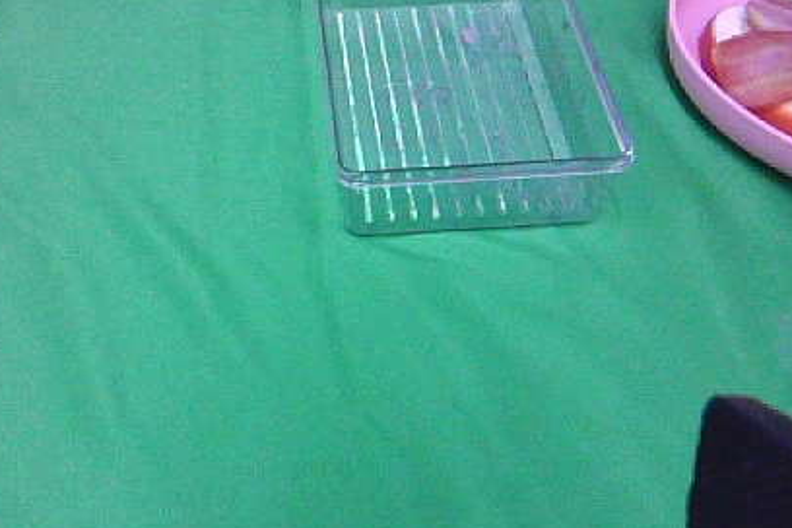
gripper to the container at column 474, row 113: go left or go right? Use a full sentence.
The container at column 474, row 113 is positioned to the gripper's right.
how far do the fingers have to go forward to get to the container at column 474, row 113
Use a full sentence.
The forward distance from the fingertips along the approach axis to the container at column 474, row 113 is 15.5 in.
